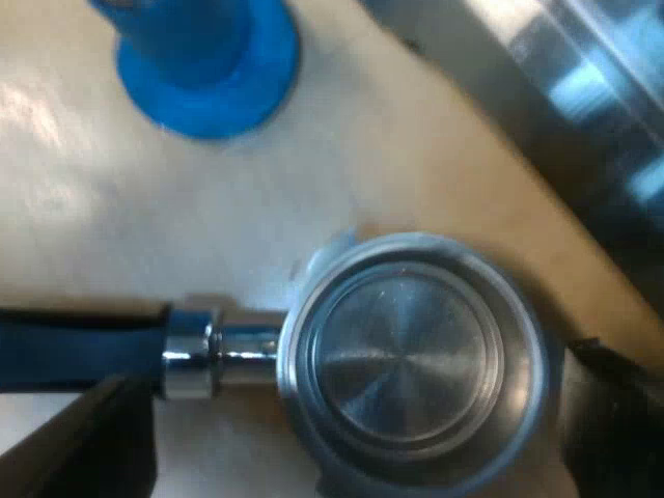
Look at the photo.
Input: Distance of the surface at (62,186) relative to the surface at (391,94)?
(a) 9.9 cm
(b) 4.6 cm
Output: a
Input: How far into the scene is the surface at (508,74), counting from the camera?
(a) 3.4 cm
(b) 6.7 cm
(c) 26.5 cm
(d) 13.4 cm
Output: d
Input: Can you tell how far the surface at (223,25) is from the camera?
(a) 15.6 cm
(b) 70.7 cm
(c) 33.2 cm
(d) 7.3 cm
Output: a
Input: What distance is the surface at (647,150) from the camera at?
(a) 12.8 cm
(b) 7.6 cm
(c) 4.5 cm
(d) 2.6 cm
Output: a
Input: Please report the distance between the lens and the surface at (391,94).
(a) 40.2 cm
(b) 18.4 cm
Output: b
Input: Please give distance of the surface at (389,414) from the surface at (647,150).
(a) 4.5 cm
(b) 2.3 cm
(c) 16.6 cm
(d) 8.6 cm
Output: d
